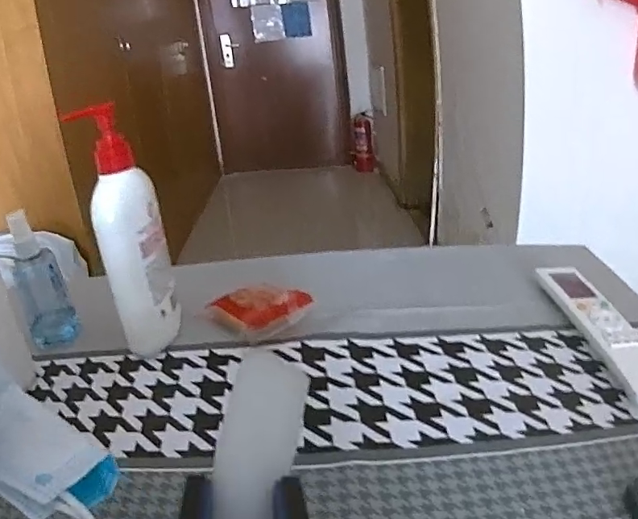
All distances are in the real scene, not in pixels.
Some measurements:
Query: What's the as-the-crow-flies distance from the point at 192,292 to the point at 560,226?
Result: approximately 120 centimeters
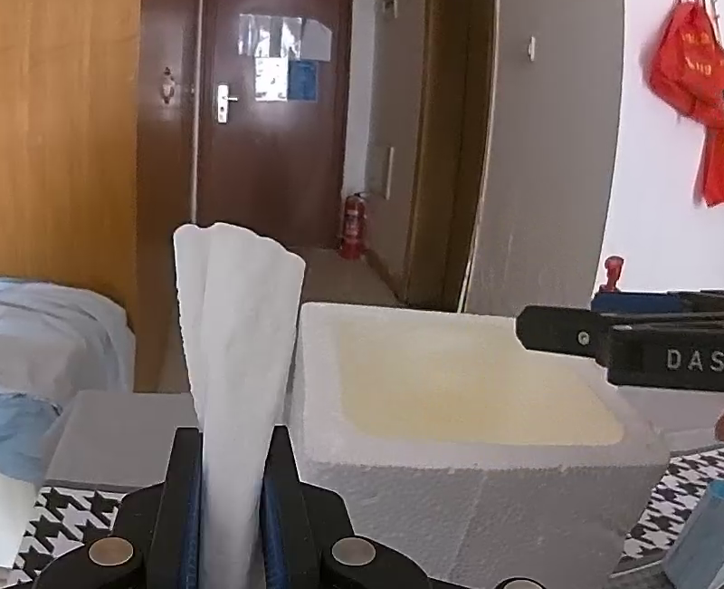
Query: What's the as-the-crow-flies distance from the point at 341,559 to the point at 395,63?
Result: approximately 349 centimeters
